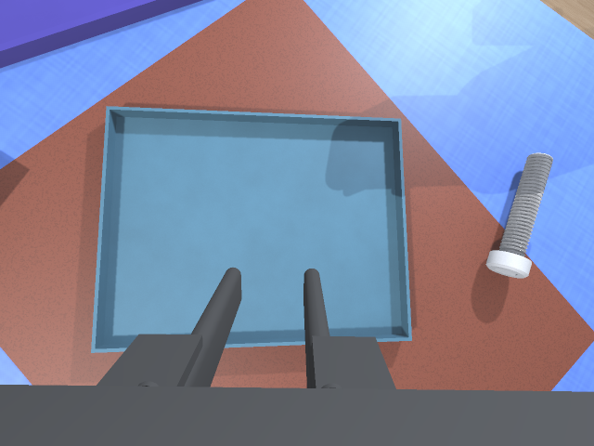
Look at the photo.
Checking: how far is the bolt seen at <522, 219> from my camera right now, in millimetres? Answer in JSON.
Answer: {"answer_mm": 280}
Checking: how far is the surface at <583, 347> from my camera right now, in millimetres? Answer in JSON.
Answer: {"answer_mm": 296}
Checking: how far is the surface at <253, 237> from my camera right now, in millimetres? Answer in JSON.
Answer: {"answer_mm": 272}
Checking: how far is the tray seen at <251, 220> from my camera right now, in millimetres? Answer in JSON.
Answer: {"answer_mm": 273}
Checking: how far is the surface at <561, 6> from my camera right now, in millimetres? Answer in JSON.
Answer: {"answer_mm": 1269}
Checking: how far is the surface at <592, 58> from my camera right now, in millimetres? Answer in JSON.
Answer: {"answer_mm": 336}
